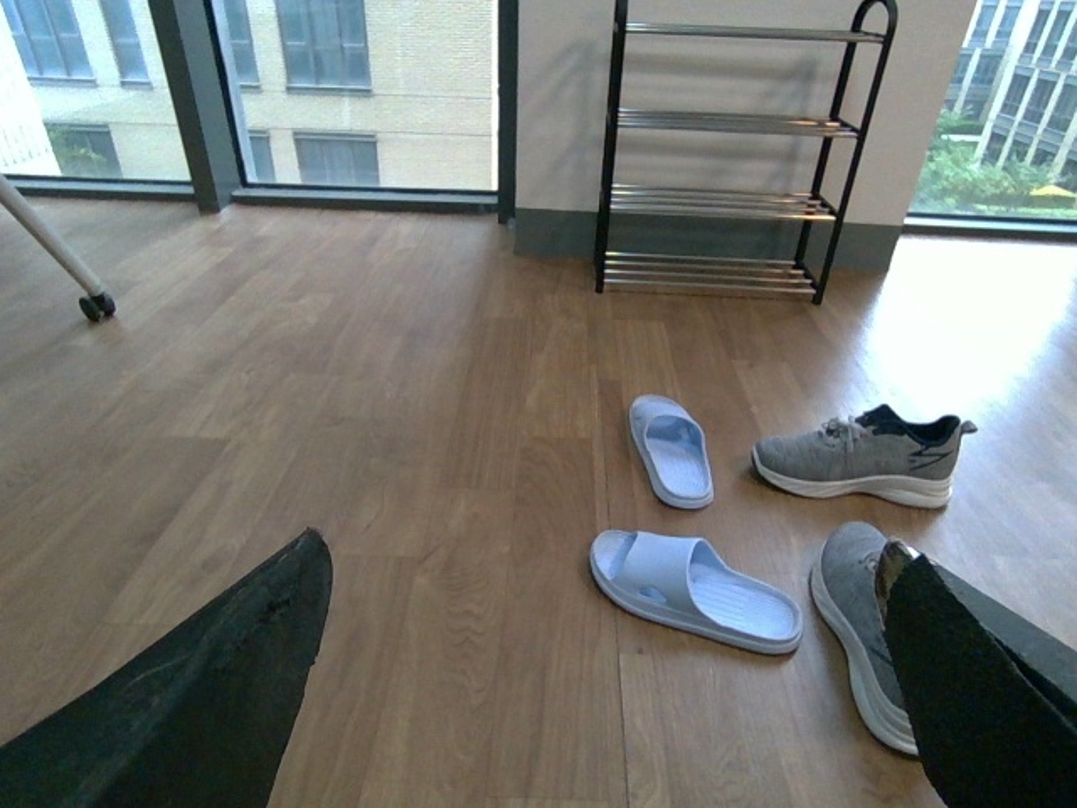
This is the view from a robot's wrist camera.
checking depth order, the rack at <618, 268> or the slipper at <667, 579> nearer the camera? the slipper
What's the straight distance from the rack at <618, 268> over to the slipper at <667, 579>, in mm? ~1021 millimetres
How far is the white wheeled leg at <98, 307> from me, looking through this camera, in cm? ~135.2 centimetres
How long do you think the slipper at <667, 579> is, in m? ~0.232 metres
